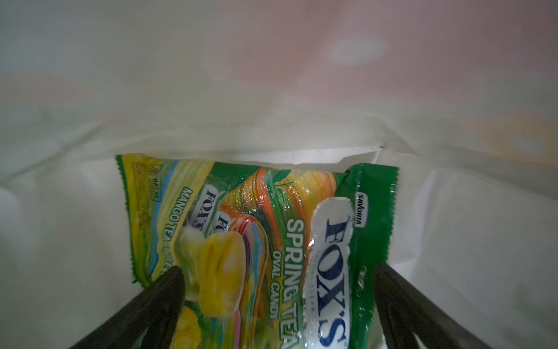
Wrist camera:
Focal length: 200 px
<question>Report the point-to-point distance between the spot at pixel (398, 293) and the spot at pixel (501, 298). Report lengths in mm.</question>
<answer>171</answer>
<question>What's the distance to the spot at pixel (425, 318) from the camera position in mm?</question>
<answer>63</answer>
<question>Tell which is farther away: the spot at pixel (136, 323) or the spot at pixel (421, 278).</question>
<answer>spot at pixel (421, 278)</answer>
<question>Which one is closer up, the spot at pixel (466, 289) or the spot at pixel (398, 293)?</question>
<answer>spot at pixel (398, 293)</answer>
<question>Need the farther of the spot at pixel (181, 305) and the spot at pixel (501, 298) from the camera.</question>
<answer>spot at pixel (501, 298)</answer>
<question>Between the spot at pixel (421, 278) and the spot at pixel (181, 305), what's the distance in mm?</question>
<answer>183</answer>
